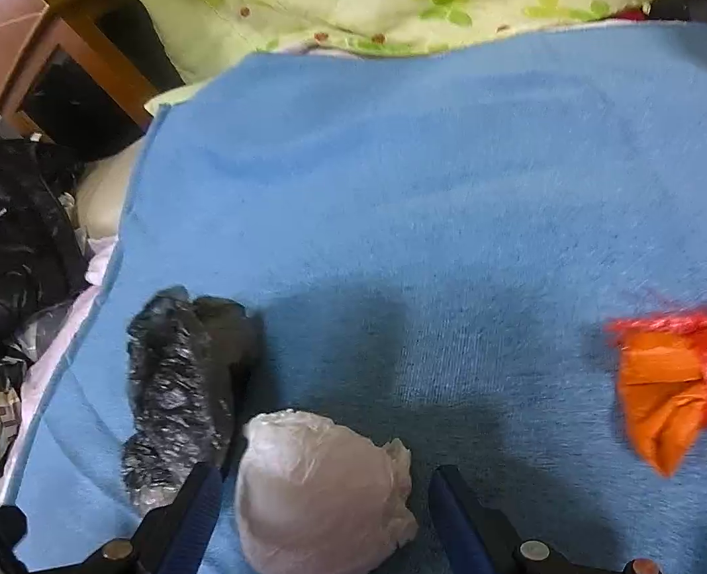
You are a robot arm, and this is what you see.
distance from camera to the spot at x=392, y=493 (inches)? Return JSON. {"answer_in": 4.2}
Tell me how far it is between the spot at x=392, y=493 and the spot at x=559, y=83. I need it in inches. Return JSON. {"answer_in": 11.1}
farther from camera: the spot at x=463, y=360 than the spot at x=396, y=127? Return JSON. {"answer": false}
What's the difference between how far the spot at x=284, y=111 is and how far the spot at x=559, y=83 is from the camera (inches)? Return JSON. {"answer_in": 5.5}
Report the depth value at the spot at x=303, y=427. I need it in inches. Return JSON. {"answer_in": 4.3}
